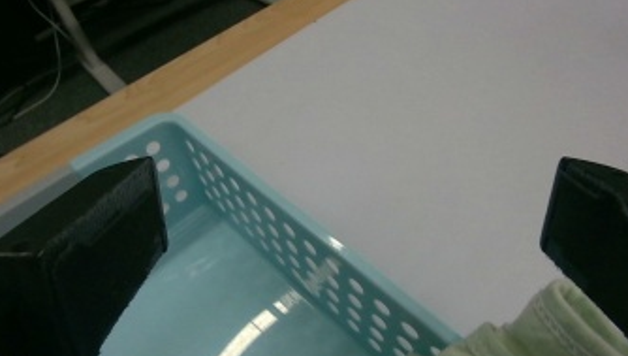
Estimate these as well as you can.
From this vantage point, how far off is the point at (x=269, y=270) (cm)? Digits only. 27
What's the depth to the point at (x=74, y=149) (cm)? Digits only. 39
What's the range from the camera to the point at (x=508, y=161) (cm)? Digits only. 31
Estimate the camera's range to the point at (x=96, y=311). Measure in cm. Digits only. 7
